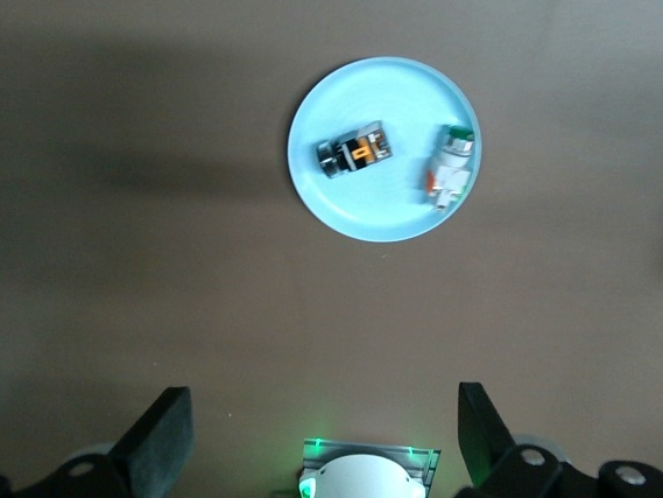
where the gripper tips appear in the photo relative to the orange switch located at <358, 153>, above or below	below
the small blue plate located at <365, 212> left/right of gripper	right
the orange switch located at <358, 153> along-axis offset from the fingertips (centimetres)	27
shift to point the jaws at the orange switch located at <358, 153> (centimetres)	right by 1, up by 10
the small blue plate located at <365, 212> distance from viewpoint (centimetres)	48
